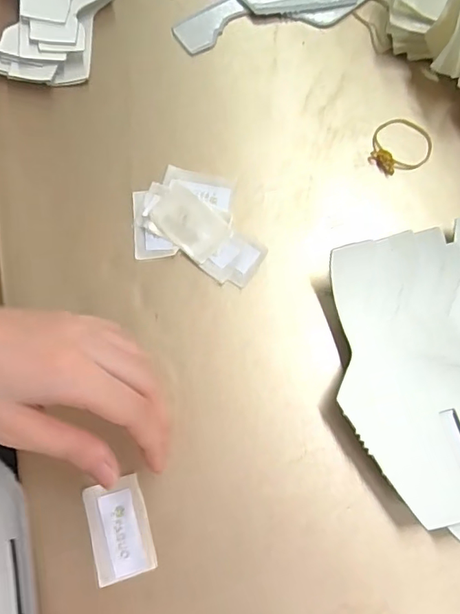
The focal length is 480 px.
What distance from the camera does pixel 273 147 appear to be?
36.3cm

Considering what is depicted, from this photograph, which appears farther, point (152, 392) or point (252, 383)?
point (252, 383)

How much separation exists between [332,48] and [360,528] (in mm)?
358

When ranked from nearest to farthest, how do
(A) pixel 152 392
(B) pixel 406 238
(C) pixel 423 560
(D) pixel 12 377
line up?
(D) pixel 12 377 → (A) pixel 152 392 → (C) pixel 423 560 → (B) pixel 406 238

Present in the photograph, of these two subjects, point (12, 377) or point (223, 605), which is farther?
point (223, 605)

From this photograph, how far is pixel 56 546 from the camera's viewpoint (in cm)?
28.9

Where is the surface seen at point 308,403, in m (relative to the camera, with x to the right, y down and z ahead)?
(0.051, 0.063, 0.316)

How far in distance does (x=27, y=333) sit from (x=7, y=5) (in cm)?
33.3

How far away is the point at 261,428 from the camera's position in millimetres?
311

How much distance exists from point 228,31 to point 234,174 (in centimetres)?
13.4

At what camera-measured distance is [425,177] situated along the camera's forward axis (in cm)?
36.0

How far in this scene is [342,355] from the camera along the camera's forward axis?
1.020ft

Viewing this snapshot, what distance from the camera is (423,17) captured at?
0.350 m

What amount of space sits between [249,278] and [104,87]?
20.2 cm

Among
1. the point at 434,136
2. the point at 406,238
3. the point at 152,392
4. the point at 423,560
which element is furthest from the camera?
the point at 434,136

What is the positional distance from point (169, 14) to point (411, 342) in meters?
0.329

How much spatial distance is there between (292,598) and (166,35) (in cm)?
41.8

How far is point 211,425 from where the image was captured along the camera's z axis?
312 mm

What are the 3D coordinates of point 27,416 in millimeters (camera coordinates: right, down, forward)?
(-93, 50, 225)

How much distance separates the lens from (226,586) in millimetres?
282

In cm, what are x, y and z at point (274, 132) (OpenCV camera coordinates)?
(3.4, -13.3, 36.5)

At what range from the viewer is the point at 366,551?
0.289m

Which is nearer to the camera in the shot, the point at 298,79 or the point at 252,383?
the point at 252,383
